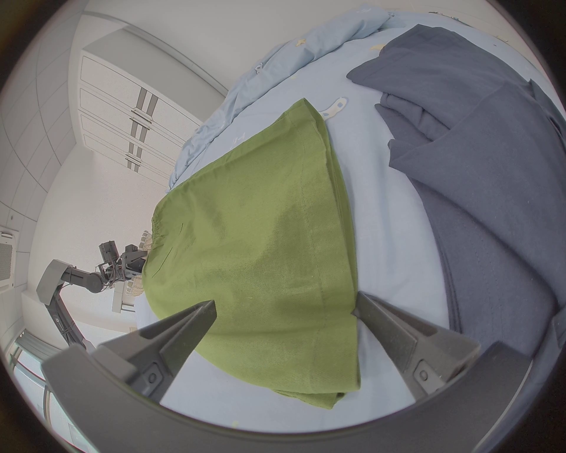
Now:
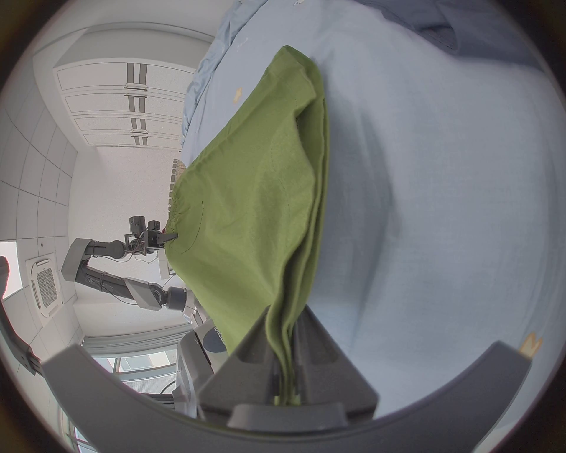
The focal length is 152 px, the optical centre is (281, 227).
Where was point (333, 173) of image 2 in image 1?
moved
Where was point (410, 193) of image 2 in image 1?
moved
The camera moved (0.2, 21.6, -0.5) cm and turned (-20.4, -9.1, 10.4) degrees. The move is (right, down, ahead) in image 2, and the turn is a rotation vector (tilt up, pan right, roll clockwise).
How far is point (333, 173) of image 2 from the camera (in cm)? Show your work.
In image 1: it moved, so can't triangulate
Depth by eye ≈ 10.4 cm
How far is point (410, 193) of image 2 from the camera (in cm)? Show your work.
In image 1: it moved, so can't triangulate
Depth by eye ≈ 6.7 cm
